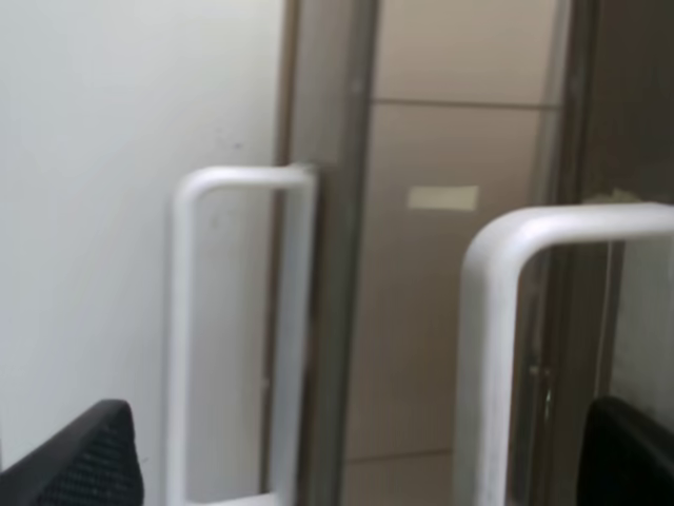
- How far away from the viewer does point <240, 328> sit? A rough figure will do. Say it as you would aloud.
- three hundred twenty-five millimetres
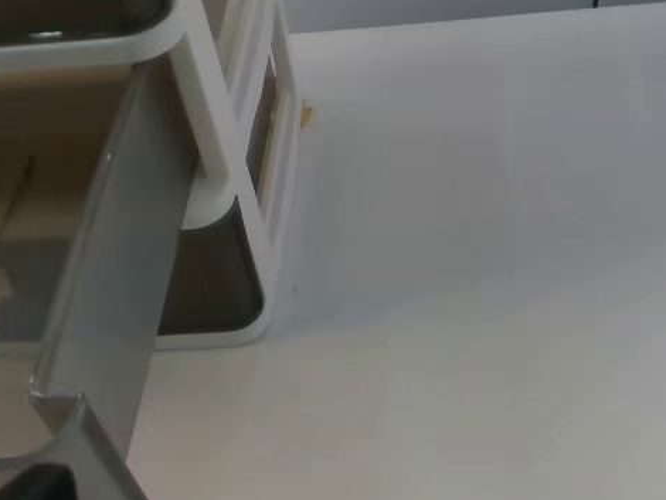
- How far away from the viewer does point <400, 133> sit? A rough figure will do. Say it as you would aloud.
- five hundred sixty-four millimetres
